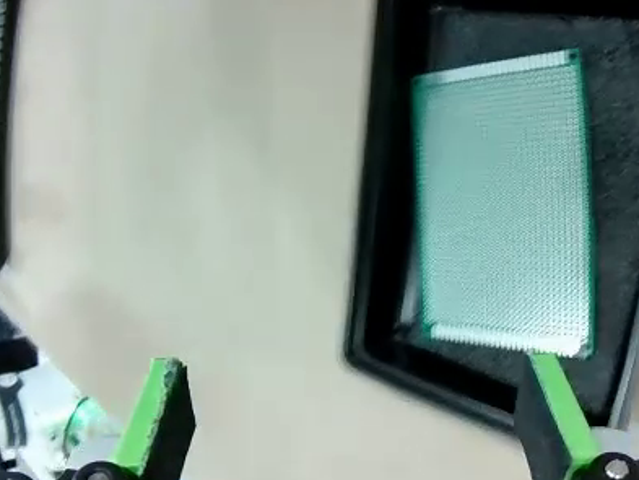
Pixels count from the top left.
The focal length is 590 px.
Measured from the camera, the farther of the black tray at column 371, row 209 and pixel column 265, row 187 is pixel column 265, row 187.
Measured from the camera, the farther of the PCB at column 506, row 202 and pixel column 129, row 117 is pixel column 129, row 117.
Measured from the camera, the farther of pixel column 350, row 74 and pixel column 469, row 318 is pixel column 350, row 74.
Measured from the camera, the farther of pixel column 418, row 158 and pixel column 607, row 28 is pixel column 418, row 158.
